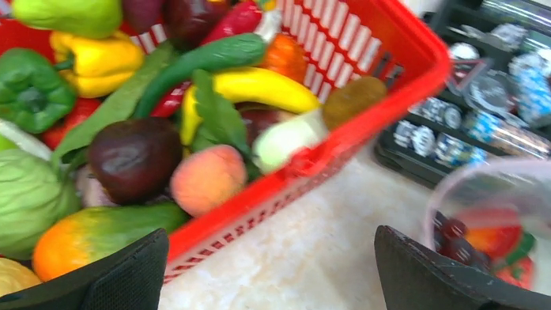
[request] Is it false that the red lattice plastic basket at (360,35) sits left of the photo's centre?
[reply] yes
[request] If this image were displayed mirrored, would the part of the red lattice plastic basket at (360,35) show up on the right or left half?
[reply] left
